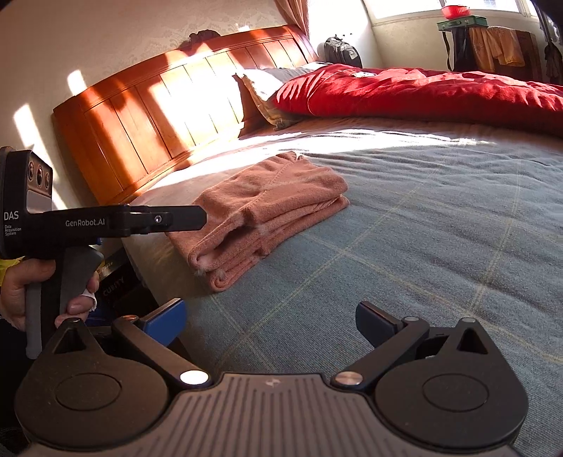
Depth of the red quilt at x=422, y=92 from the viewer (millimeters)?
574

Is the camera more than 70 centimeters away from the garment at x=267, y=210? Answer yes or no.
no

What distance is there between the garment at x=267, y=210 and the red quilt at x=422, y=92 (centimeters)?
63.8

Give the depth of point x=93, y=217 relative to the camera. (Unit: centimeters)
12.9

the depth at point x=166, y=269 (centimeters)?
41.7

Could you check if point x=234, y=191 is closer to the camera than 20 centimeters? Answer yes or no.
no

